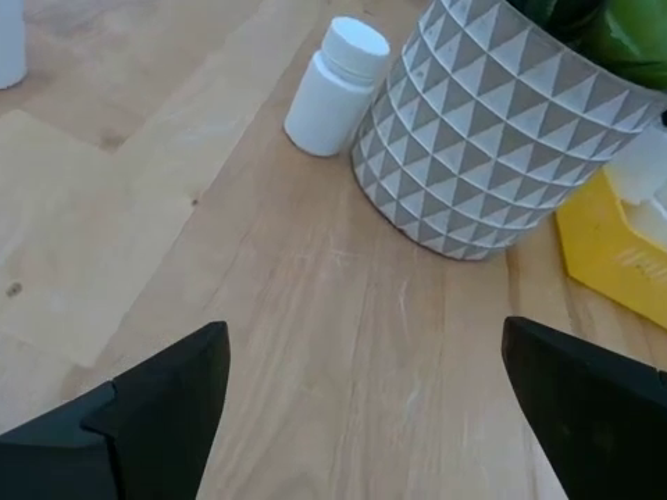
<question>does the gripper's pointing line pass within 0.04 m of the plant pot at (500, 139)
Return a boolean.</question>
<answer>False</answer>
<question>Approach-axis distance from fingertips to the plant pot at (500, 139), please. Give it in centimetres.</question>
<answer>12.0 cm.</answer>
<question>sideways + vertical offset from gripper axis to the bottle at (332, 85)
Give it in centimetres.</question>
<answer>0.5 cm left, then 5.9 cm up.</answer>
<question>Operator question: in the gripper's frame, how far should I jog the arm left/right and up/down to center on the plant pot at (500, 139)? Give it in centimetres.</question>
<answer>7.4 cm right, then 3.4 cm up.</answer>
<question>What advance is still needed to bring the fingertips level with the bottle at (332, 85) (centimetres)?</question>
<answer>16.2 cm.</answer>
